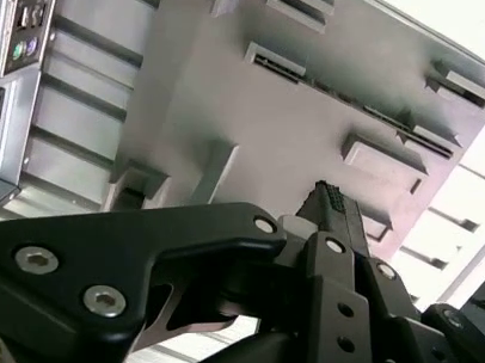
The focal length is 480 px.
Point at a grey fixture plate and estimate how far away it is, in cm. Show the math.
Pixel: (305, 73)
Endpoints: (146, 57), (464, 150)
Size in the image = sqrt((464 - 146)^2 + (150 - 57)^2) = 331 px
Real size: about 20.8 cm
Distance from the camera = focal length * real size / size in the image = 480 * 20.8 / 331 = 30.2 cm
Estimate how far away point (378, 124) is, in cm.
31.2
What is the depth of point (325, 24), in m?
0.281
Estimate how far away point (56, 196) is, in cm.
35.9
